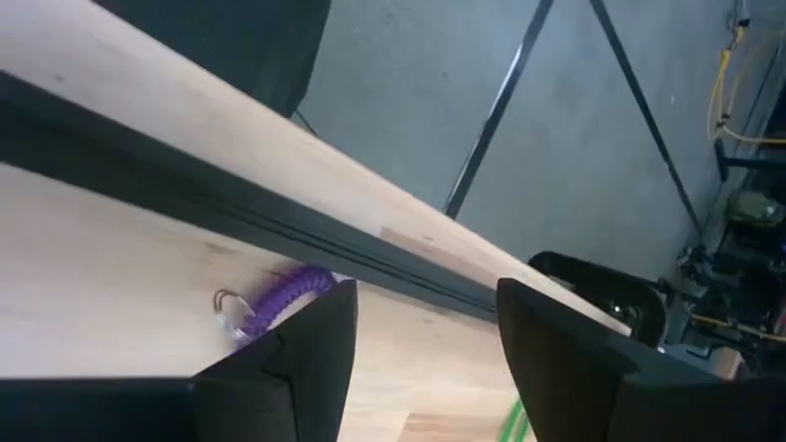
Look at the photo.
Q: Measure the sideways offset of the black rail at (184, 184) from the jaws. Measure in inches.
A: Just about 2.9 in to the left.
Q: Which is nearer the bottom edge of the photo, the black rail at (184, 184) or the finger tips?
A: The finger tips are closer to the bottom edge than the black rail at (184, 184).
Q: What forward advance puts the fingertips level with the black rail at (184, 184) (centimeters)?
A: About 1.8 cm.
